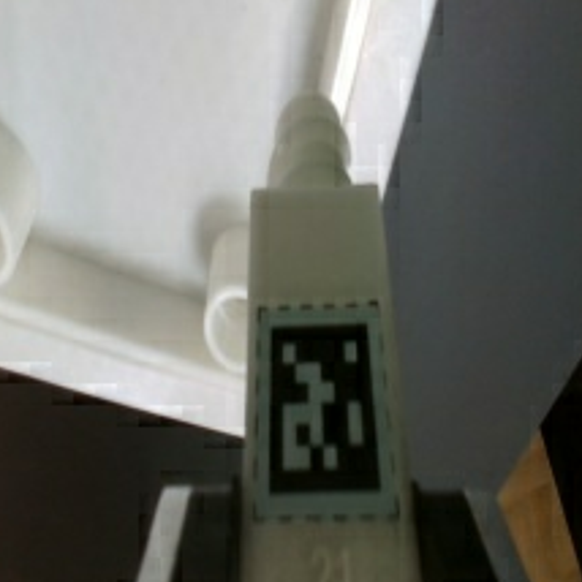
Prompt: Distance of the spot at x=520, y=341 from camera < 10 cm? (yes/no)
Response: No

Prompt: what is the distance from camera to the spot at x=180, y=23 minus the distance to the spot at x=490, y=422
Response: -9.7 cm

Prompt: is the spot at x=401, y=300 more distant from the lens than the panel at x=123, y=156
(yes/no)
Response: Yes

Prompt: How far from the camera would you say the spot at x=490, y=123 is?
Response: 18.8 cm

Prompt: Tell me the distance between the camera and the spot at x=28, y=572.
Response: 34.3 cm

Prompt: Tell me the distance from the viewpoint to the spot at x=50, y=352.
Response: 20.5 cm

